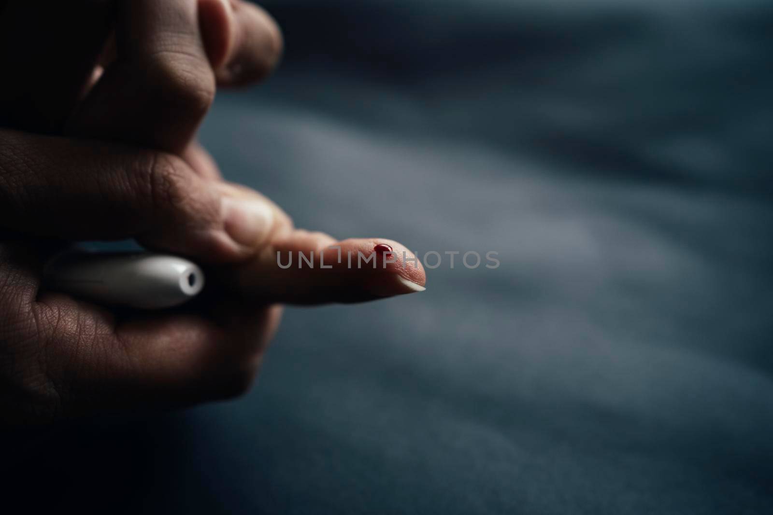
<question>The lancing device near (125, 279) — how wide is it in reality?</question>
<answer>1.5 cm</answer>
